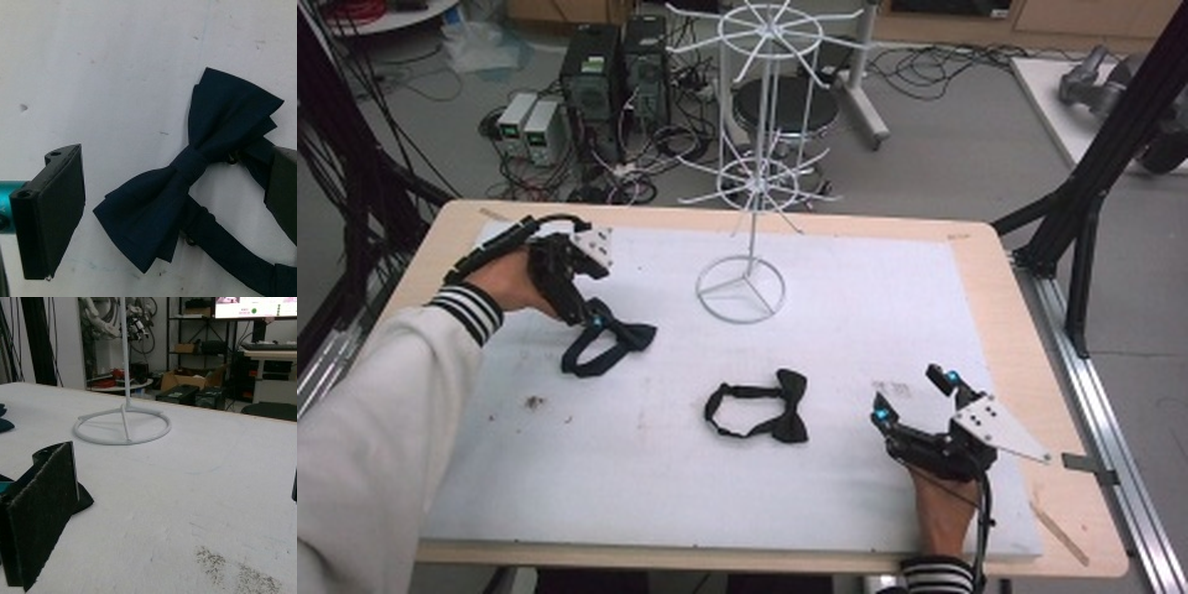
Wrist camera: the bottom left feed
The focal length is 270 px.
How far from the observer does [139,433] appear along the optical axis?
357 millimetres

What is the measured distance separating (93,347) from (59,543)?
3233 mm

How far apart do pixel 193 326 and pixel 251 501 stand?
3348mm

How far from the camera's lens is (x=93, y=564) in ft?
0.546

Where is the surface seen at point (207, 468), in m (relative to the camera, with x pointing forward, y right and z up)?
(0.272, 0.060, -0.023)

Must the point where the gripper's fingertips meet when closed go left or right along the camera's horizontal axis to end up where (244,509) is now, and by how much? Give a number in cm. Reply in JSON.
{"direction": "right", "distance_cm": 6.4}

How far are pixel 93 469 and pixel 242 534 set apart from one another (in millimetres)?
155

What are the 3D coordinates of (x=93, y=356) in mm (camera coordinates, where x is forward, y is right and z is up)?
(3155, -641, 1035)

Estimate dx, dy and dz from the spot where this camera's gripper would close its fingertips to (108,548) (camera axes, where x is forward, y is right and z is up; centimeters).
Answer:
(6.6, -3.9, -6.0)

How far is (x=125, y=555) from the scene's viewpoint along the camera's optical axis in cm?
17.2

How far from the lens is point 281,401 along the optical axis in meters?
1.747

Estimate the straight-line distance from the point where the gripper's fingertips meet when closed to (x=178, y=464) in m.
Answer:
0.170

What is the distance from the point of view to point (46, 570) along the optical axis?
0.162 m

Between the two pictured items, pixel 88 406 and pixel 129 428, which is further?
pixel 88 406

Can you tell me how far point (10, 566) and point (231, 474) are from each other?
8.79 inches

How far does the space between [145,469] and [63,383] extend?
72.23 inches

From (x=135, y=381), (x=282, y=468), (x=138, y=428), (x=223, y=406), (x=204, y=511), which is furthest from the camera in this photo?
(x=135, y=381)

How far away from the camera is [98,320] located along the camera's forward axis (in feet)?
8.982

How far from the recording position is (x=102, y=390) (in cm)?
286.6

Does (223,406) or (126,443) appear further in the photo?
(223,406)

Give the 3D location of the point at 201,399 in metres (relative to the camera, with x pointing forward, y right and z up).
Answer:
(1.784, 0.352, 0.310)

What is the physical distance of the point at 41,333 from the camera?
143.3 cm

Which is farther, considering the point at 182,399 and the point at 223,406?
the point at 223,406

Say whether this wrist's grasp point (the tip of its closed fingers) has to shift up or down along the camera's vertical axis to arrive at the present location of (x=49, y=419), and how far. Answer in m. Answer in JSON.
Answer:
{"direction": "up", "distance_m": 0.048}

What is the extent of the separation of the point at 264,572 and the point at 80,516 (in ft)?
0.436

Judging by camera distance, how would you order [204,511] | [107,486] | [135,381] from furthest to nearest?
[135,381]
[107,486]
[204,511]

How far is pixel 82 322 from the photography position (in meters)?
2.788
